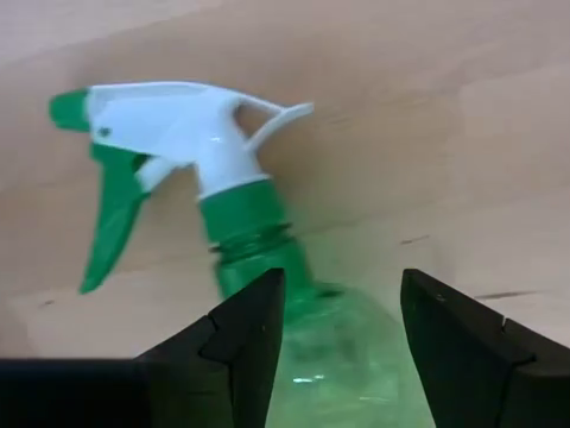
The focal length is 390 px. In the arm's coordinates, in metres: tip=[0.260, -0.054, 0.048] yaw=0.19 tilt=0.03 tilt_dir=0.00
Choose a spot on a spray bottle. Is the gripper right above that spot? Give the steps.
Spray bottle: at (162, 126)
Spot straight below the gripper: (326, 216)
Error right in the image ≈ -0.056 m
Error up in the image ≈ 0.040 m
Image right, in the arm's axes = (cos(yaw), sin(yaw)) = (cos(0.19), sin(0.19)) = (0.982, 0.189)
Image up, in the arm's axes = (-sin(yaw), cos(yaw)) = (-0.189, 0.982)
Move = error right × image right + error up × image up = -0.056 × (0.982, 0.189) + 0.040 × (-0.189, 0.982) = (-0.063, 0.029) m
Goal = tip + move = (0.260, -0.054) + (-0.063, 0.029) = (0.197, -0.025) m
Distance to move = √((-0.063)² + 0.029²) = 0.069 m
Lined up (within 0.02 m)? 0.069 ≥ 0.02, so no
